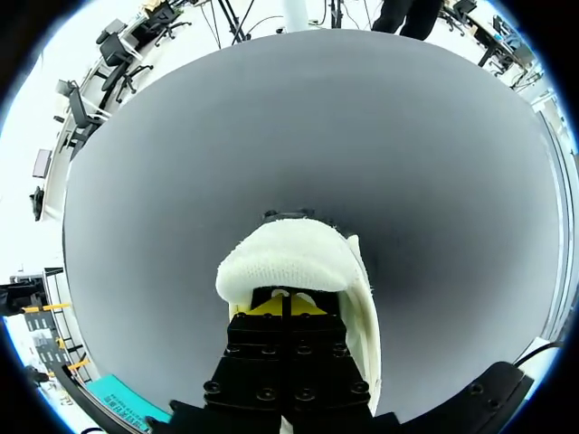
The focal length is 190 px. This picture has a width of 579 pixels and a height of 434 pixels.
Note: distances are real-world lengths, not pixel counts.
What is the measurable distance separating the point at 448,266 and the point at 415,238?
54mm

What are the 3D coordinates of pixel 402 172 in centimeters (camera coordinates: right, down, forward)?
(11.1, -4.8, 15.7)

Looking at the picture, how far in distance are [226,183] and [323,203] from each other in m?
0.097

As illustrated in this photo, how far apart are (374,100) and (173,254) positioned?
28.8 cm

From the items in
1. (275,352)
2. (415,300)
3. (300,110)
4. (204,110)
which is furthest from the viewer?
(204,110)

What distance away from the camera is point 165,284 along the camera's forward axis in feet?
0.618

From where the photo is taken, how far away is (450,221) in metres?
0.144

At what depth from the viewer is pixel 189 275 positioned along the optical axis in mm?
183

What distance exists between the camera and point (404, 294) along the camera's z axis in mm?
147

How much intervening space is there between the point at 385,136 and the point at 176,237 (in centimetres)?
24.9

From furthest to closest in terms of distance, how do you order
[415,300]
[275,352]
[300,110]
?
[300,110] > [415,300] > [275,352]

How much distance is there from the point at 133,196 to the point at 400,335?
377mm

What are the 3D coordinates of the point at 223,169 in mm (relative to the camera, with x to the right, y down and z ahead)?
(-67, -55, 186)

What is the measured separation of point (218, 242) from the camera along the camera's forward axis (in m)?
0.180

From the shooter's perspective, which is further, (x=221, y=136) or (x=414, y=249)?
(x=221, y=136)

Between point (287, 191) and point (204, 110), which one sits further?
point (204, 110)

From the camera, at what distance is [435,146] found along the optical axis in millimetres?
152

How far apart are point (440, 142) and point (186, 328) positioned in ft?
1.202

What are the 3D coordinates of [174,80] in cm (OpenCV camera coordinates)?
(-20.1, -25.2, 22.3)

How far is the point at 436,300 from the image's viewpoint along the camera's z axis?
13.9 centimetres

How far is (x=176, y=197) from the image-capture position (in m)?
0.194

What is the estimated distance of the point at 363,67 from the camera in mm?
171

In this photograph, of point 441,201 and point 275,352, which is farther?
point 441,201
